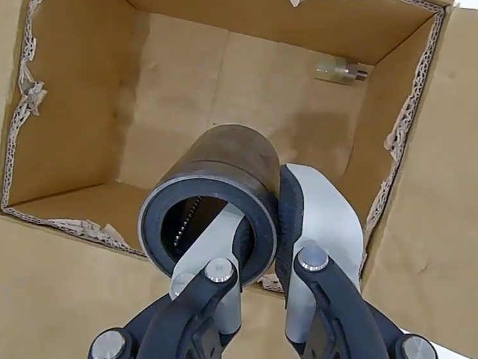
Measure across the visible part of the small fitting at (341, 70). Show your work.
Physical size: about 6.0 cm
Edge pixels: (316, 65), (367, 76)
Apparent size = sqrt((367 - 316)^2 + (76 - 65)^2) = 52 px
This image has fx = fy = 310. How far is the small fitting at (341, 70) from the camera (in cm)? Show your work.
Distance = focal length * physical size / apparent size = 310 * 6.0 / 52 = 35.8 cm
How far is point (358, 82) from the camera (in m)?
0.361
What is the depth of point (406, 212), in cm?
22.0
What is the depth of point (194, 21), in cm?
36.5
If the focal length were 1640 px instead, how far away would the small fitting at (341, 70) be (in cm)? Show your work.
Distance = focal length * physical size / apparent size = 1640 * 6.0 / 52 = 189.2 cm
